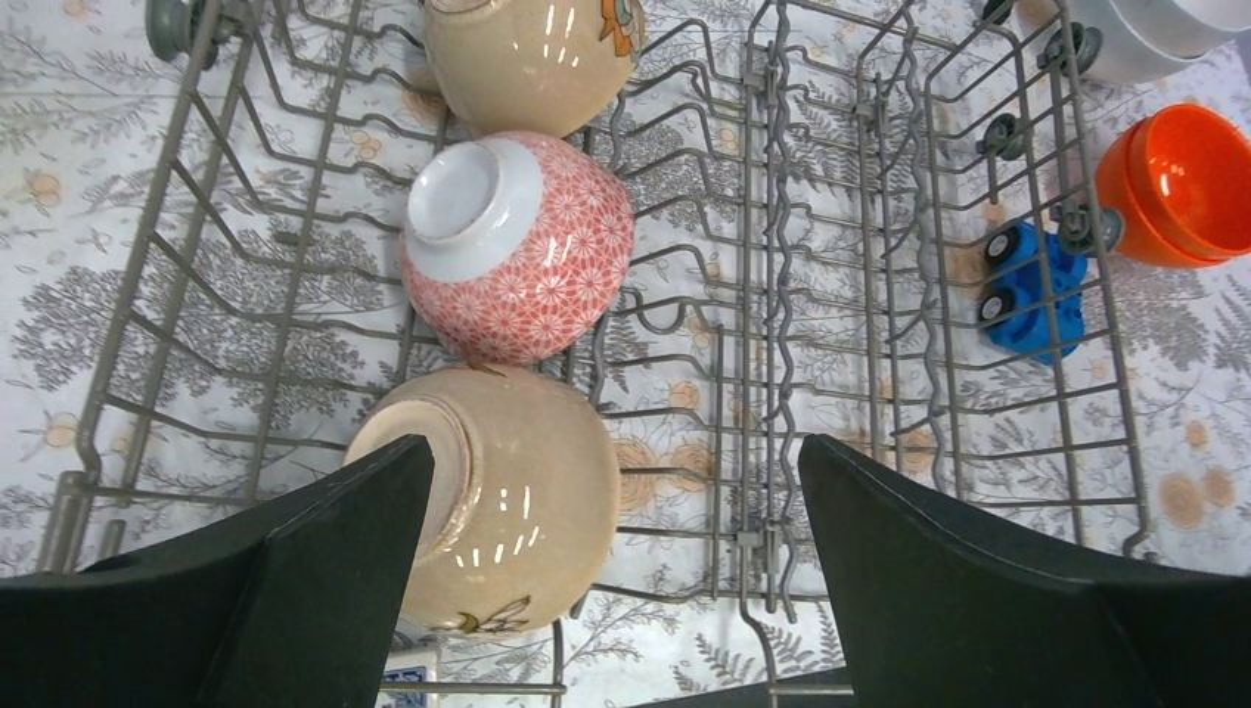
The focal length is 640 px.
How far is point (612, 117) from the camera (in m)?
0.383
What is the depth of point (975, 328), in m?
0.416
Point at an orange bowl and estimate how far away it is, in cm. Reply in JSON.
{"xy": [1188, 146], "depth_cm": 44.6}
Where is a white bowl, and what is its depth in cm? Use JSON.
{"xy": [1192, 36], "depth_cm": 43.5}
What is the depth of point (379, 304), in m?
0.324
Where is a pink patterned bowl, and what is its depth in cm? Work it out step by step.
Location: (518, 221)
Edges: (401, 240), (630, 256)
Apparent size = sqrt((630 - 401)^2 + (256 - 240)^2) = 230 px
Real size ≈ 9.9 cm
Depth = focal length * real size / apparent size = 640 * 9.9 / 230 = 27.5 cm
